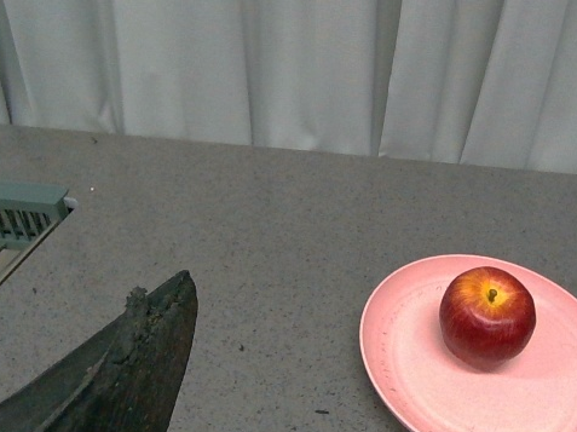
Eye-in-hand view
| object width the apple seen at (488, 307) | 3.3 inches |
